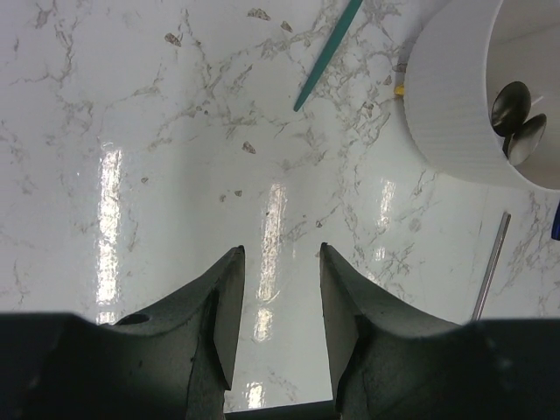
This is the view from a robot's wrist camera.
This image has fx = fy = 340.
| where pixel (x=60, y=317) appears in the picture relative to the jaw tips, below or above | below |
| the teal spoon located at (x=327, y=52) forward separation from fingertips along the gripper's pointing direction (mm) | 171 |
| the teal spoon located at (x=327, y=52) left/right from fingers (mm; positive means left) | -34 |
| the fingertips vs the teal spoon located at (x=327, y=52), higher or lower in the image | lower |
